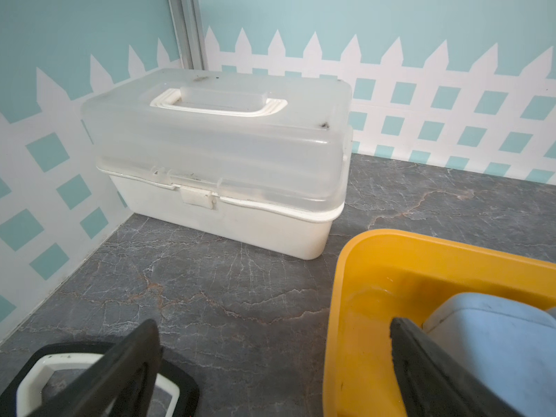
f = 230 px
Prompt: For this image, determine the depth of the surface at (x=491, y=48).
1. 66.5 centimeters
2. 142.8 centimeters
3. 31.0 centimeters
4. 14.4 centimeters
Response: 3

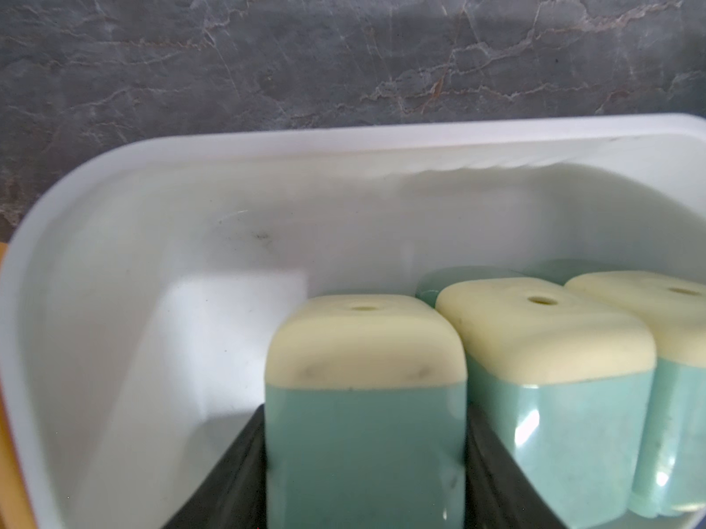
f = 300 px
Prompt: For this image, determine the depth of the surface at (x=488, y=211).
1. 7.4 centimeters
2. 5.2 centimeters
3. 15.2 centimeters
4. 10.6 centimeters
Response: 3

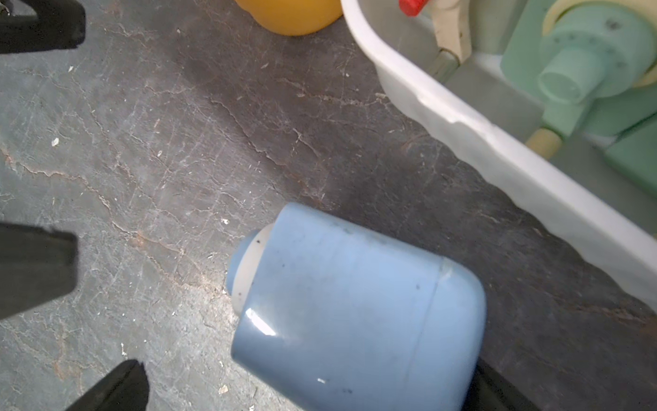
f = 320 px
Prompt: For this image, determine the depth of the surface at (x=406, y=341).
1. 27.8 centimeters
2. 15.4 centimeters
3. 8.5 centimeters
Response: 3

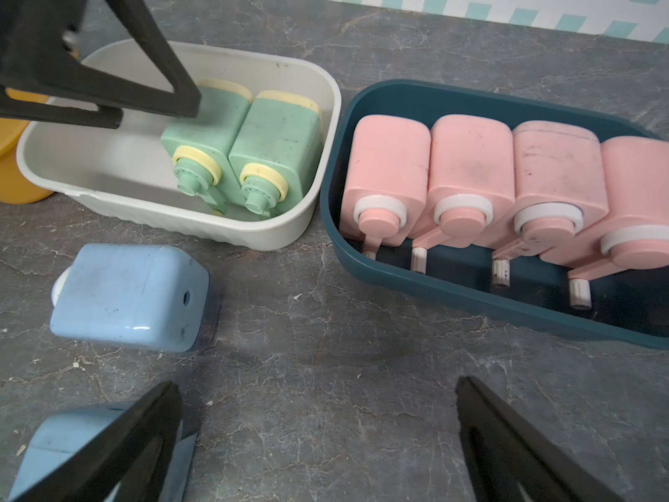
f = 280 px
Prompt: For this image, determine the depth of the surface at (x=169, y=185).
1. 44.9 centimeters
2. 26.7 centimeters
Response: 2

